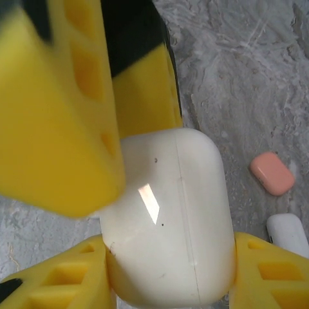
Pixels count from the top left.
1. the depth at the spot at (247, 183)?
It's about 340 mm away.
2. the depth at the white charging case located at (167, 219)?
It's about 77 mm away.
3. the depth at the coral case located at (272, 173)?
It's about 331 mm away.
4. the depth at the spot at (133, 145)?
It's about 81 mm away.
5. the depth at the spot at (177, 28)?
It's about 481 mm away.
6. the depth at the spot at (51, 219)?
It's about 287 mm away.
